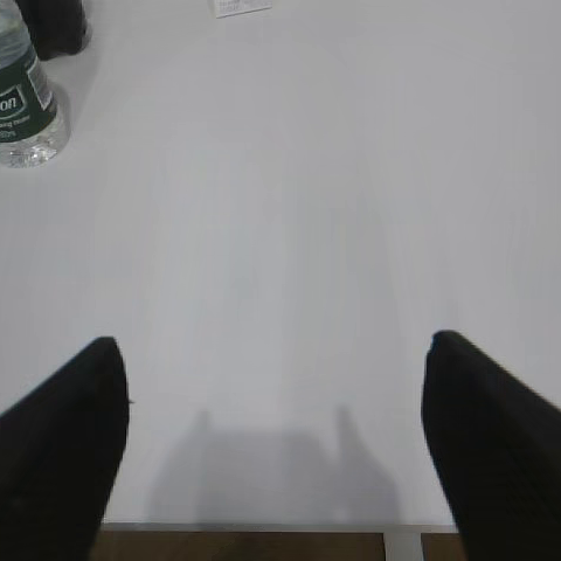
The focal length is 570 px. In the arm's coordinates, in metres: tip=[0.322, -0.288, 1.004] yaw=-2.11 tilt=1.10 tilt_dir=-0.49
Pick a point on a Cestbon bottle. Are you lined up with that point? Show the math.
Cestbon bottle: pixel (0, 88)
Going straight down, the gripper lands at: (309, 551)
Offset right in the picture ≈ -0.162 m
Offset up in the picture ≈ 0.233 m
Picture right, in the arm's axes = (cos(yaw), sin(yaw)) = (cos(-2.11), sin(-2.11)) = (-0.513, -0.858)
Picture up, in the arm's axes = (-sin(yaw), cos(yaw)) = (0.858, -0.513)
Move = offset right × picture right + offset up × picture up = -0.162 × (-0.513, -0.858) + 0.233 × (0.858, -0.513) = (0.283, 0.019) m
Goal = tip + move = (0.322, -0.288) + (0.283, 0.019) = (0.605, -0.269) m
Distance to move = √(0.283² + 0.019²) = 0.284 m
Lined up (within 0.02 m)? 0.284 ≥ 0.02, so no
